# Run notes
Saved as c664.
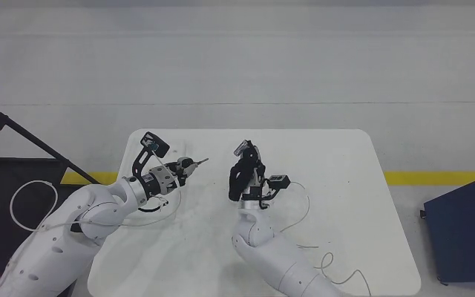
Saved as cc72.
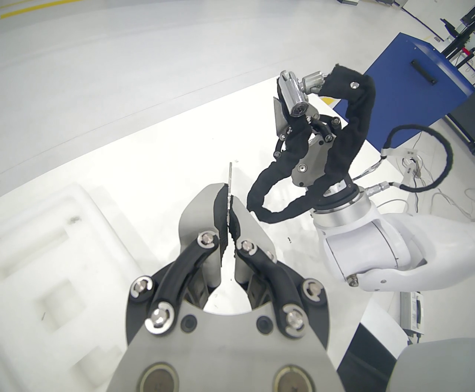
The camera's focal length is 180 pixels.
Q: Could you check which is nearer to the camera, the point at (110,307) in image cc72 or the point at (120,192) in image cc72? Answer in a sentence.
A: It's the point at (110,307) in image cc72.
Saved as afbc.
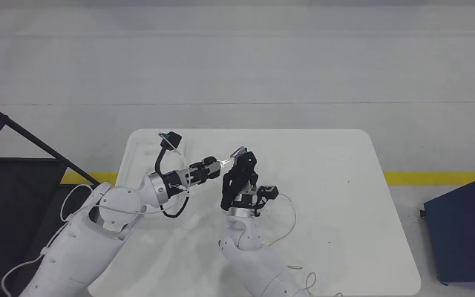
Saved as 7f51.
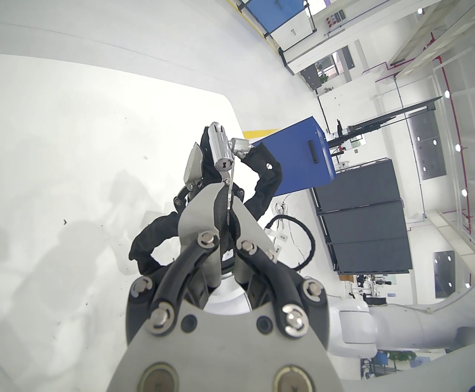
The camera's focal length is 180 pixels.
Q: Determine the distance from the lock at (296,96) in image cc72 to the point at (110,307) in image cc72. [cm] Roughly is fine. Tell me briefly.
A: Straight line: 33 cm.
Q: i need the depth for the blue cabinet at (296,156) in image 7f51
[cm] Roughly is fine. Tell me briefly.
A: 109 cm.
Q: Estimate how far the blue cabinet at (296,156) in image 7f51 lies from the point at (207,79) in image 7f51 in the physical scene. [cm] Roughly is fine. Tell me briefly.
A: 133 cm
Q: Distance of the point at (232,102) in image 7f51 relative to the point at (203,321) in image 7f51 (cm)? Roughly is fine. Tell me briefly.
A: Estimated: 235 cm.
